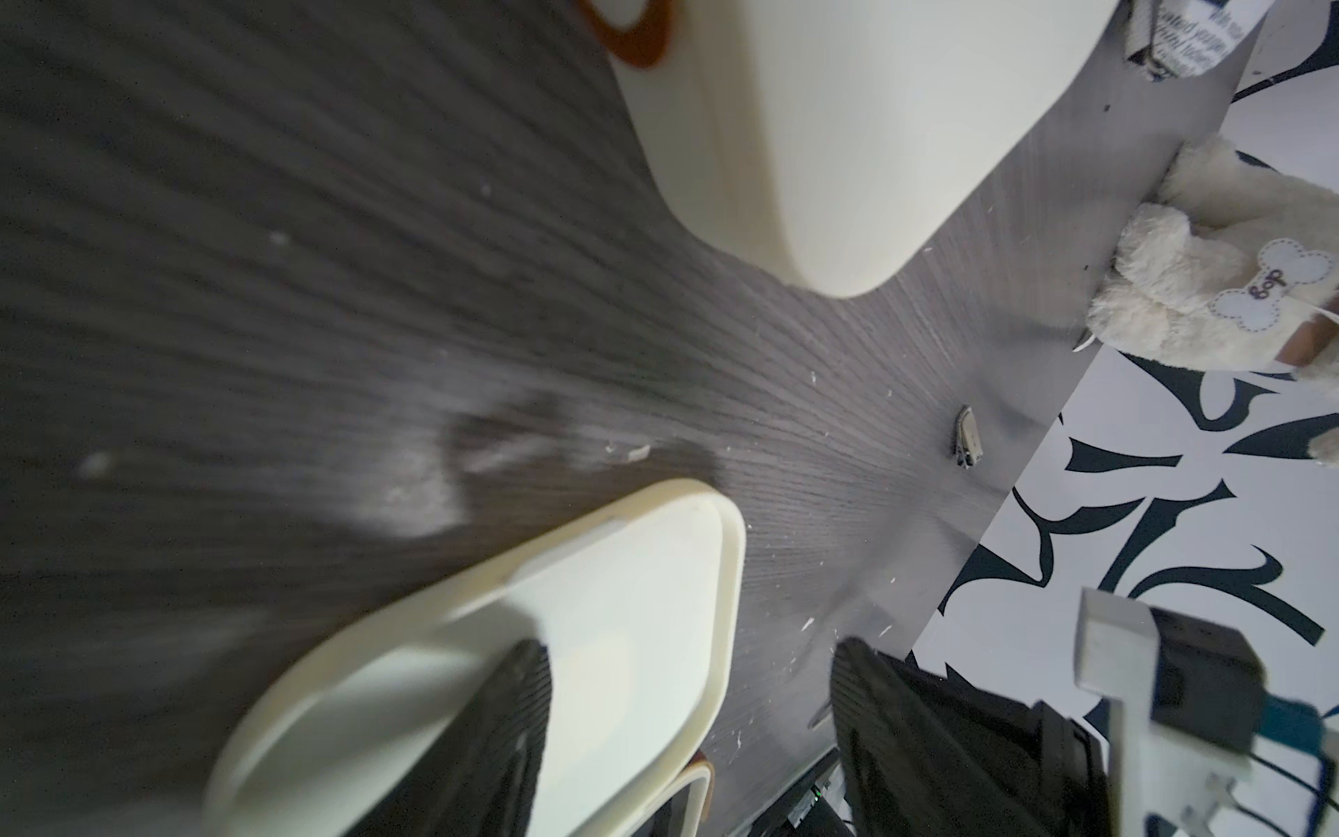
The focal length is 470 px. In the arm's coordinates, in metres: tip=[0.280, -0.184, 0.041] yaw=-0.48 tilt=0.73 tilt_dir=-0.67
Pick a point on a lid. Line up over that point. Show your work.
Lid: pixel (621, 588)
Going straight down, the gripper lands at: (623, 600)
Error right in the picture ≈ 0.000 m
Error up in the picture ≈ 0.004 m
Picture right, in the arm's axes = (cos(yaw), sin(yaw)) = (cos(-0.48), sin(-0.48)) = (0.887, -0.462)
Picture up, in the arm's axes = (-sin(yaw), cos(yaw)) = (0.462, 0.887)
Move = error right × picture right + error up × picture up = 0.000 × (0.887, -0.462) + 0.004 × (0.462, 0.887) = (0.002, 0.004) m
Target = tip + move = (0.280, -0.184) + (0.002, 0.004) = (0.282, -0.180) m
Length of the move = √(0.002² + 0.004²) = 0.004 m
Lined up before moving (within 0.02 m)? 0.004 < 0.02, so yes
